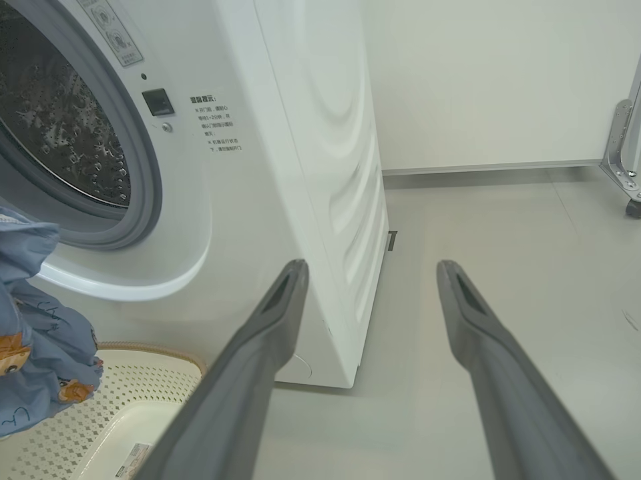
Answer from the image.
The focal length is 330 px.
> Camera distance of the surface at (612, 445) (cm)? Answer in JSON.
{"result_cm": 36.0}
> What distance is the surface at (272, 318) from the camera at (cm)? Answer in JSON.
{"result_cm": 8.4}
> what is distance between the surface at (612, 445) and the surface at (99, 197)
Use cm. Answer in JSON.
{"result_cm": 81.2}
> I'd like the distance from the camera to the surface at (492, 323). Use cm. Answer in JSON.
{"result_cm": 8.0}
> How much further away from here is the surface at (306, 453) than the surface at (141, 76) (cm)? Answer in JSON.
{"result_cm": 16.8}
